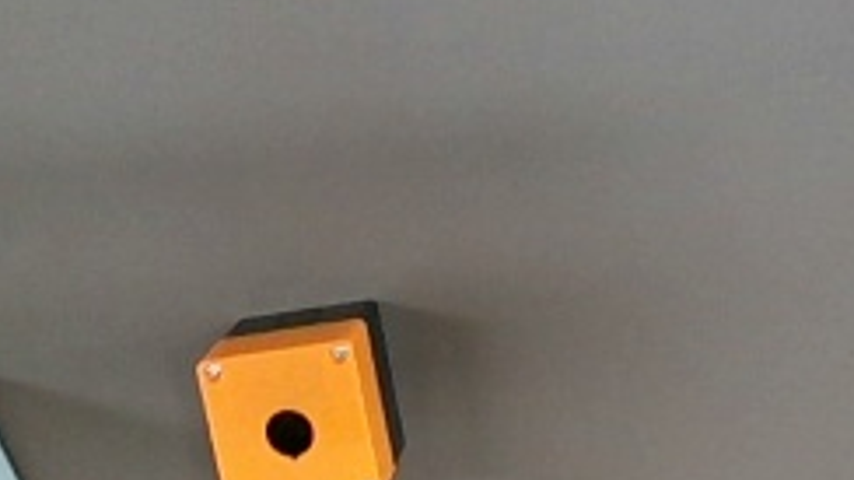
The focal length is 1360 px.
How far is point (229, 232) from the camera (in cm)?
66.0
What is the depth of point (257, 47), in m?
0.648
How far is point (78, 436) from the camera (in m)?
0.677
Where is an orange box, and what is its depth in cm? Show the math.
Location: (299, 387)
Edge pixels: (211, 427), (394, 399)
Apparent size = sqrt((394 - 211)^2 + (427 - 399)^2) = 185 px
Real size: about 8.3 cm
Depth = focal length * real size / apparent size = 1360 * 8.3 / 185 = 61.0 cm
